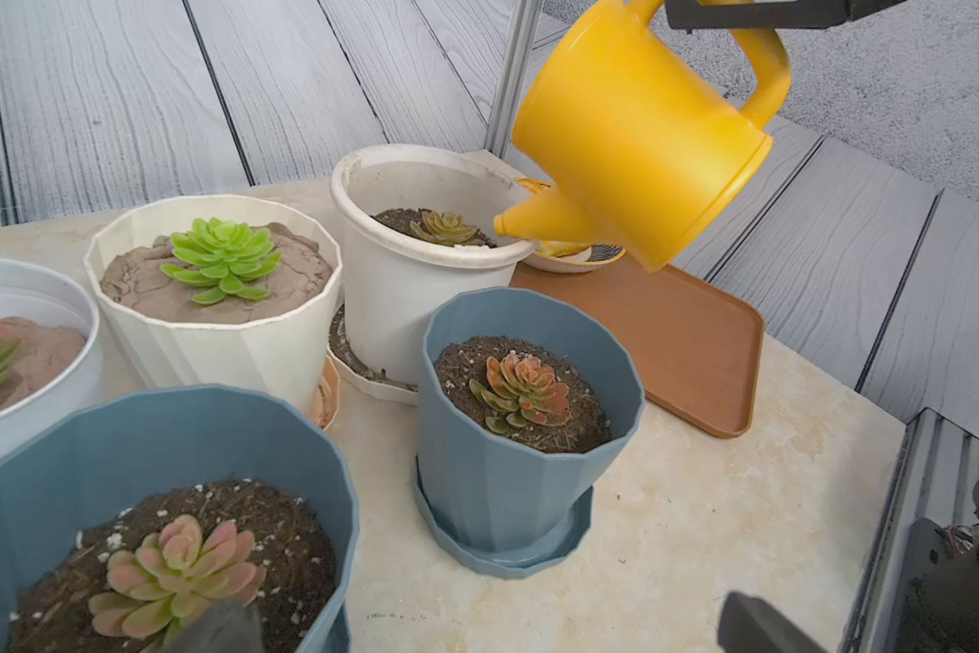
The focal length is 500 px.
The gripper should point straight at the yellow watering can at pixel (642, 143). How far must it move in each in-plane direction?
a) 8.9 cm left, then 5.1 cm down b) 8.9 cm left, then 5.1 cm up c) 8.9 cm right, then 5.1 cm up d) 8.9 cm right, then 5.1 cm down
c)
Is the white pot at pixel (405, 273) positioned to the left or right of the gripper in this frame?
a) right b) left
b)
Would the hand remain short of the blue pot at pixel (162, 440) following a 30 cm forward move along its axis?
a) No b) Yes
a)
For alignment with the blue pot at pixel (162, 440), would you move the gripper left or right?
a) left b) right
a)
